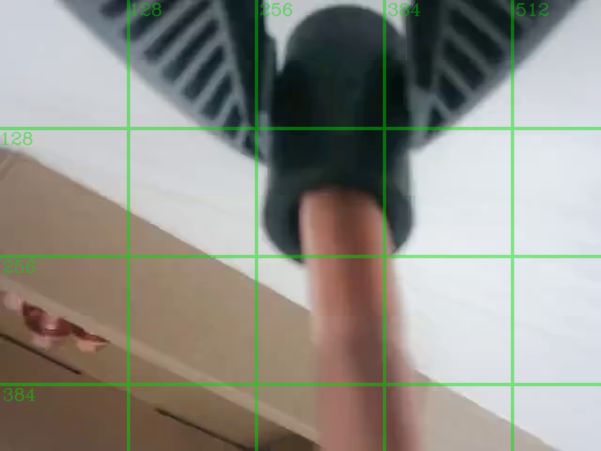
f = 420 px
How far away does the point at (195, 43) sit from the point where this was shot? about 9.7 cm
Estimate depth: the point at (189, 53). about 9.7 cm
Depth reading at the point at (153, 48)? about 9.1 cm
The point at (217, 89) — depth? about 10.9 cm
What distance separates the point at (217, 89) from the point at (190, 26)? about 1.8 cm
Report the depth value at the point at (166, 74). about 9.7 cm
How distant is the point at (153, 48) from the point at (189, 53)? about 0.9 cm
